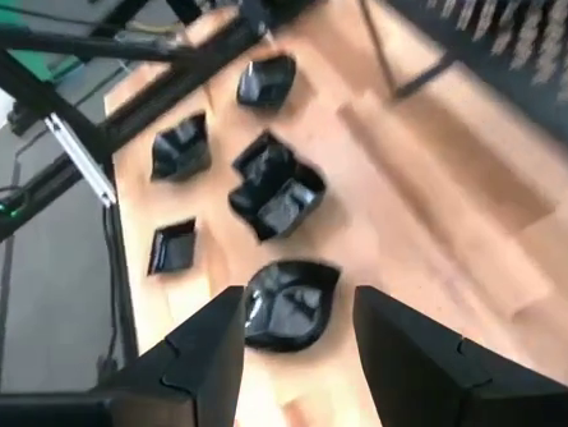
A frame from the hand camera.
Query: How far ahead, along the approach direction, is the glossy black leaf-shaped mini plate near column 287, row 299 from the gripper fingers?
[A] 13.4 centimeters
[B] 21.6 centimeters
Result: B
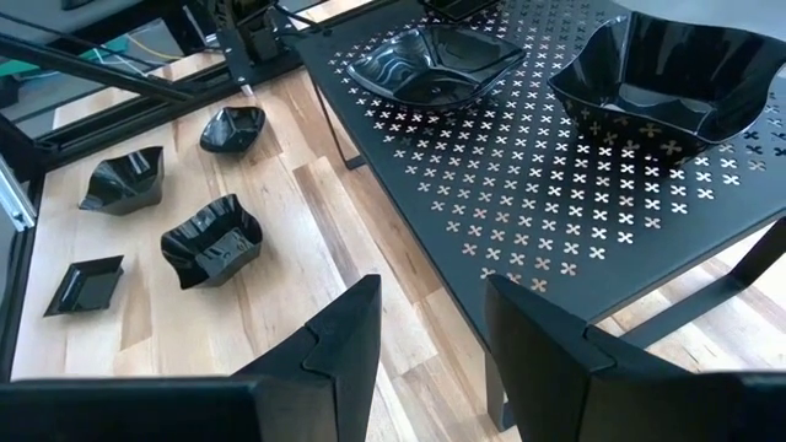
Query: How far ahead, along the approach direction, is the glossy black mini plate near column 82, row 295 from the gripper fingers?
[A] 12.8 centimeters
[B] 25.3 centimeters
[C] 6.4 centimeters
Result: B
